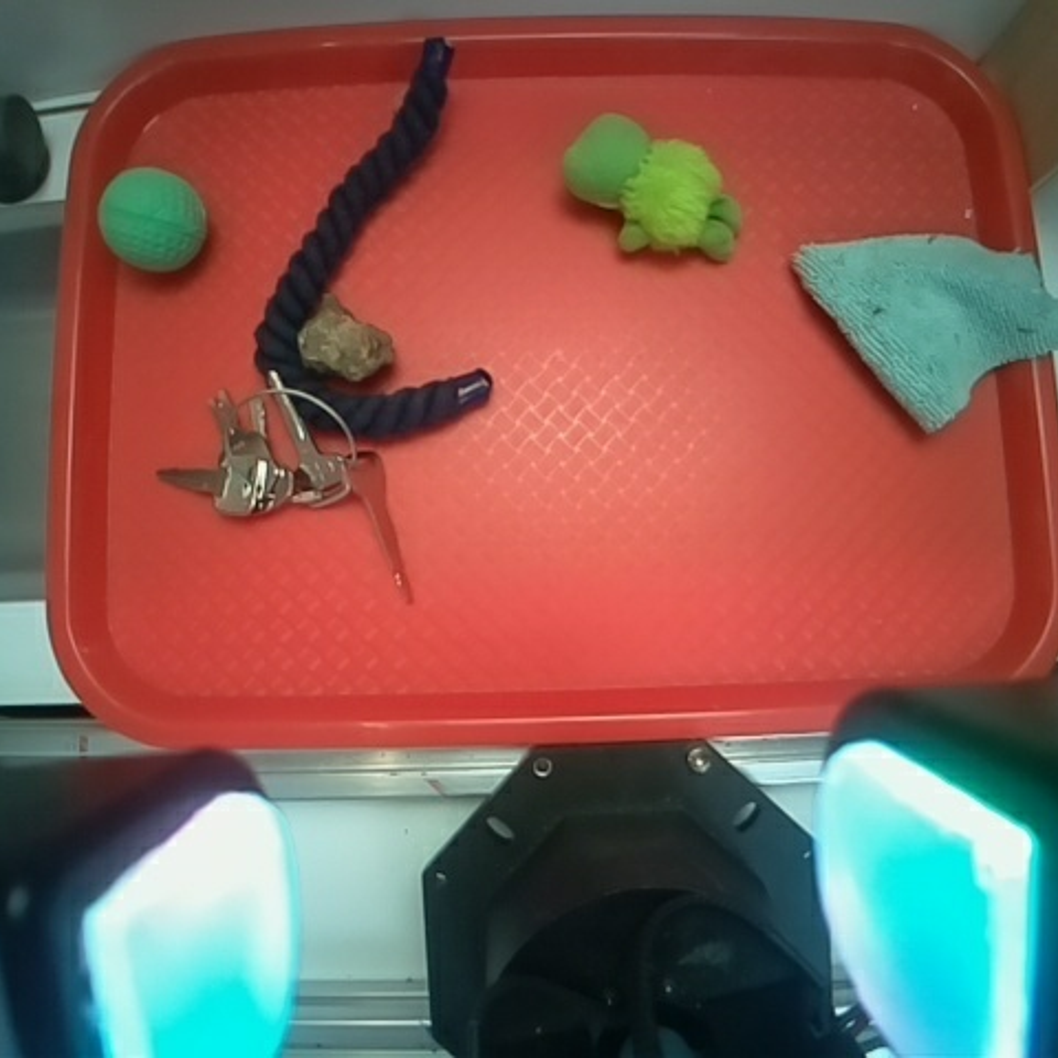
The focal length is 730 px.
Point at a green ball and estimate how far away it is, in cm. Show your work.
Pixel: (153, 221)
Endpoints: (112, 180), (192, 259)
Size in pixels = sqrt((192 - 112)**2 + (259 - 180)**2) = 112 px
True size ~ 4.4 cm
Distance = focal length * true size / size in pixels = 730 * 4.4 / 112 = 28.7 cm
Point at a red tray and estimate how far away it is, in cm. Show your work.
Pixel: (622, 618)
Endpoints: (56, 387), (1052, 378)
Size in pixels = sqrt((1052 - 56)**2 + (387 - 378)**2) = 996 px
True size ~ 41.7 cm
Distance = focal length * true size / size in pixels = 730 * 41.7 / 996 = 30.6 cm
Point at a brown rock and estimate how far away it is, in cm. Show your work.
Pixel: (342, 340)
Endpoints: (307, 321), (377, 370)
Size in pixels = sqrt((377 - 307)**2 + (370 - 321)**2) = 85 px
True size ~ 3.2 cm
Distance = focal length * true size / size in pixels = 730 * 3.2 / 85 = 27.5 cm
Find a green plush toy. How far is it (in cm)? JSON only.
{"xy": [657, 195], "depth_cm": 28.1}
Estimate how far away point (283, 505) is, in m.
0.30
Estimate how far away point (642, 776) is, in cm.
27.3
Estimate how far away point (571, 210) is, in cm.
31.2
